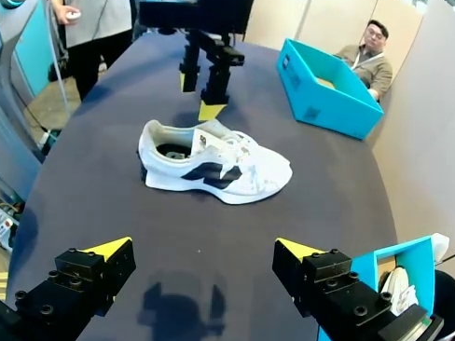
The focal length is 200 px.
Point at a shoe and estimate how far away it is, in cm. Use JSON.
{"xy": [215, 163], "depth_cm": 30.8}
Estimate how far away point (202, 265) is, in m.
0.299
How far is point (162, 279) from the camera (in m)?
0.280
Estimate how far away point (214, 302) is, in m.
0.267
